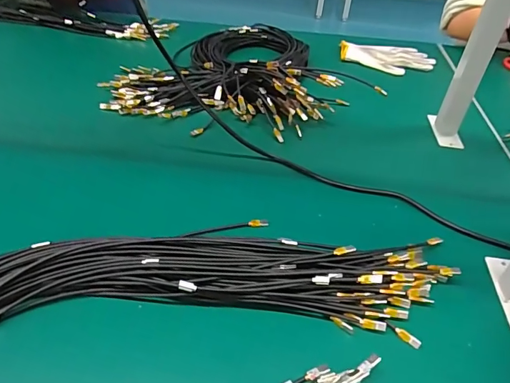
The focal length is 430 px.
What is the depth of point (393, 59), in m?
0.92
